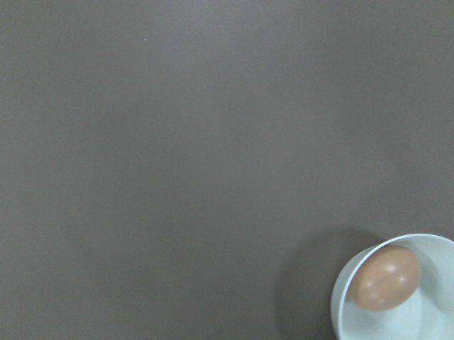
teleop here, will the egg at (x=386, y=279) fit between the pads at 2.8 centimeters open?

No.

